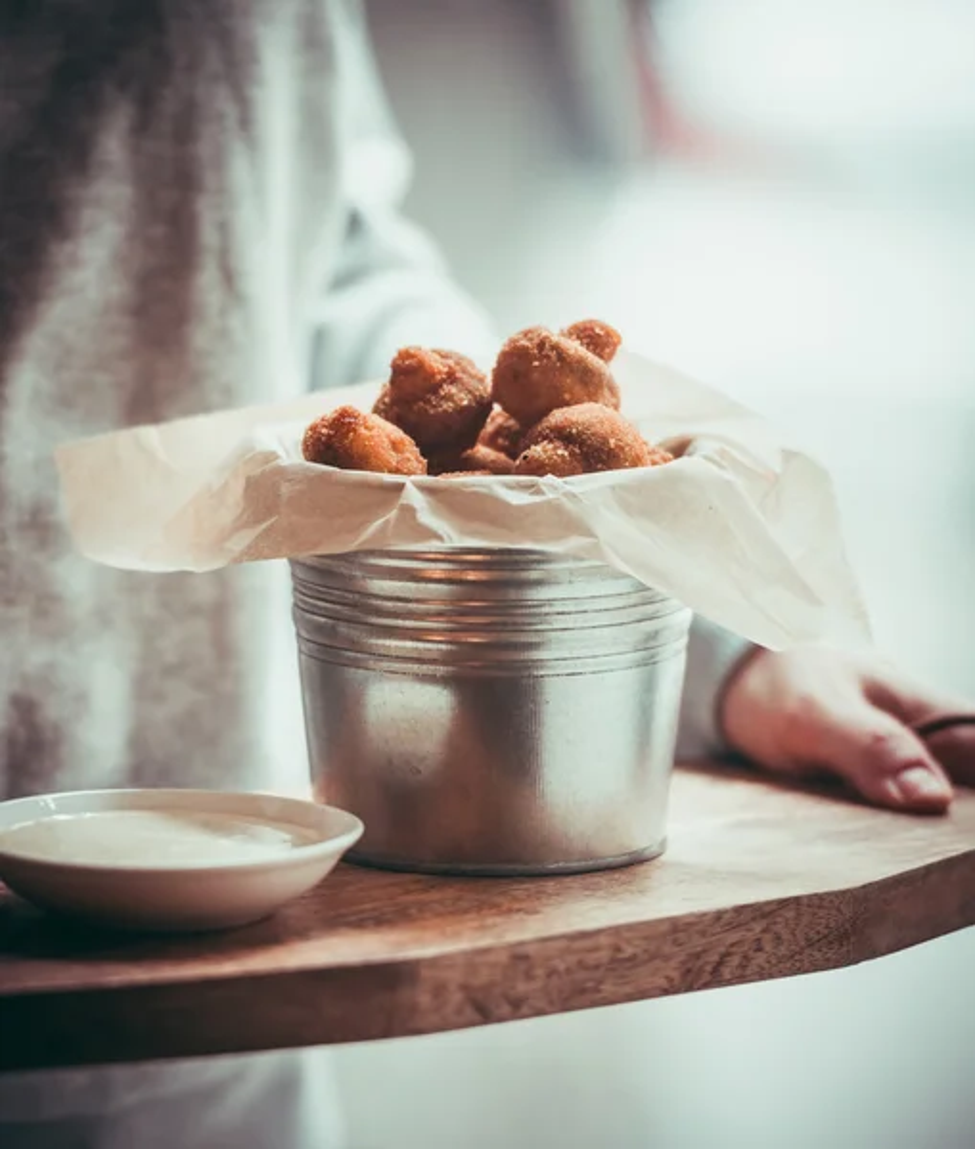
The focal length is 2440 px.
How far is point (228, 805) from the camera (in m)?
0.686
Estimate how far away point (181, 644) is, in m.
0.934
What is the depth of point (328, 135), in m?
0.969
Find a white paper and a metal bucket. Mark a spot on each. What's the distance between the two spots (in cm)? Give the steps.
White paper: pixel (621, 519), depth ≈ 68.6 cm
Metal bucket: pixel (491, 707), depth ≈ 69.1 cm
Difference across the image ≈ 6.4 cm
Depth difference = 69.1 - 68.6 = 0.5 cm
Straight-line distance = sqrt(difference across the image^2 + depth difference^2) = sqrt(6.4^2 + 0.5^2) = 6.4 cm
